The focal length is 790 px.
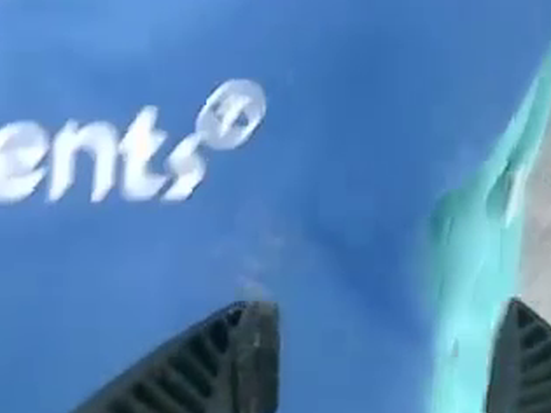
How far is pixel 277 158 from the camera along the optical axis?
0.165 m

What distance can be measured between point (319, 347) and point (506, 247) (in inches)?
2.10

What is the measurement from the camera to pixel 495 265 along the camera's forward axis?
0.616 ft

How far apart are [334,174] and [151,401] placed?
2.89 inches

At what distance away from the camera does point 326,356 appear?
0.577 feet

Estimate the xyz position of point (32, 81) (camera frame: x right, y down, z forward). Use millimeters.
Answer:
(-47, -24, 156)

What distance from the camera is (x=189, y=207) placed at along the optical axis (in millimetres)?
167

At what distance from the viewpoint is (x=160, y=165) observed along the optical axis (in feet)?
0.536

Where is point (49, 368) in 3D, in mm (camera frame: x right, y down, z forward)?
(-48, 34, 172)

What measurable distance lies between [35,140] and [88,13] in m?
0.027

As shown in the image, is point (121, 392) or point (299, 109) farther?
point (299, 109)

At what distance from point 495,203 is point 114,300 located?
86 mm

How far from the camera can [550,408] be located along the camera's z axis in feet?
0.333

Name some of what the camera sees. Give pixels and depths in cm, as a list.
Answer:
- teal shirt (476, 244): 17.7 cm

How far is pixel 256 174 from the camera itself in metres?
0.166

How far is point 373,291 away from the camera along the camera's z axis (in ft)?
0.566

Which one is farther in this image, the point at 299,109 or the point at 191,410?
the point at 299,109
